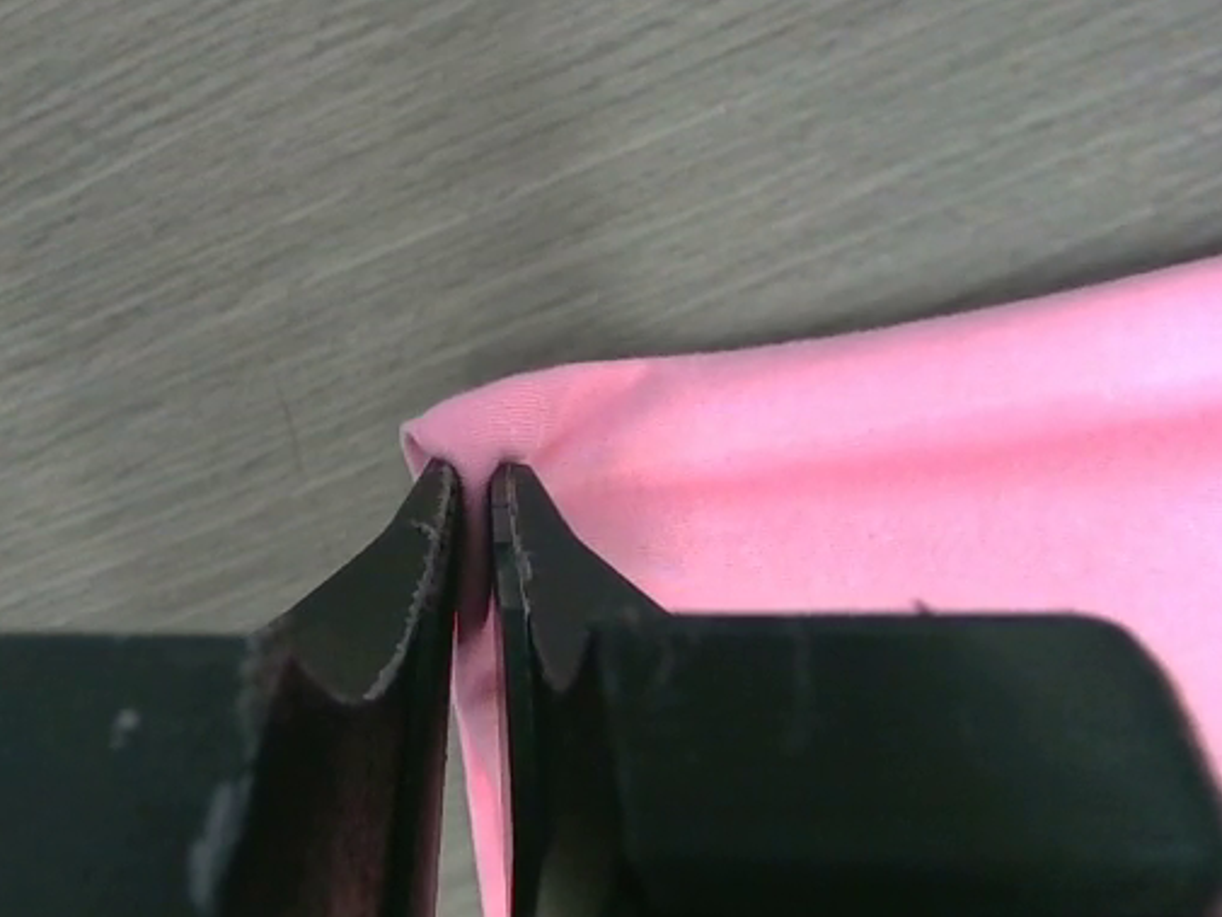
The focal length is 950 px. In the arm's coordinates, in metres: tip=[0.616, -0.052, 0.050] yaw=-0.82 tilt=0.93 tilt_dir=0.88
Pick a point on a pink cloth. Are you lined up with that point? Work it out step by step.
Pink cloth: pixel (1063, 451)
Going straight down, the gripper lands at: (506, 470)
Offset right in the picture ≈ 0.098 m
Offset up in the picture ≈ 0.003 m
Picture right, in the arm's axes = (cos(yaw), sin(yaw)) = (cos(-0.82), sin(-0.82)) = (0.682, -0.731)
Picture up, in the arm's axes = (-sin(yaw), cos(yaw)) = (0.731, 0.682)
Move = offset right · picture right + offset up · picture up = 0.098 · (0.682, -0.731) + 0.003 · (0.731, 0.682) = (0.069, -0.070) m
New position = tip + move = (0.616, -0.052) + (0.069, -0.070) = (0.685, -0.122) m
Distance to move = √(0.069² + (-0.070)²) = 0.098 m
Lined up (within 0.02 m)? 0.098 ≥ 0.02, so no
